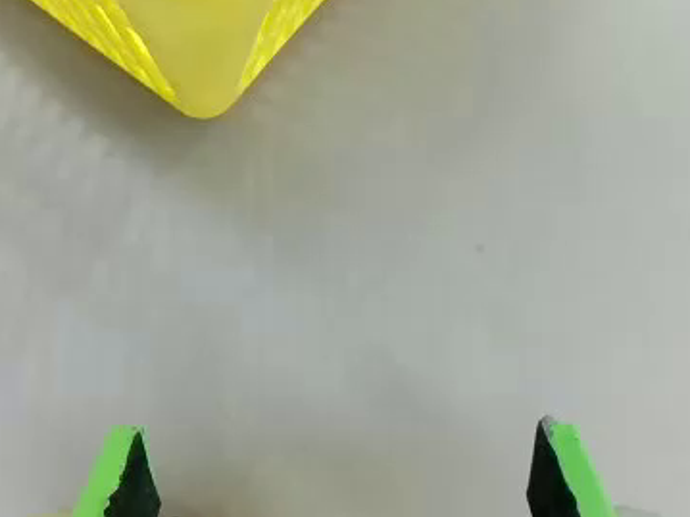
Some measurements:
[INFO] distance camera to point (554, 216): 27.6 cm.
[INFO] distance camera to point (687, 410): 27.4 cm.
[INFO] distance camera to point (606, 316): 27.4 cm.
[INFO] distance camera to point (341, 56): 27.2 cm.
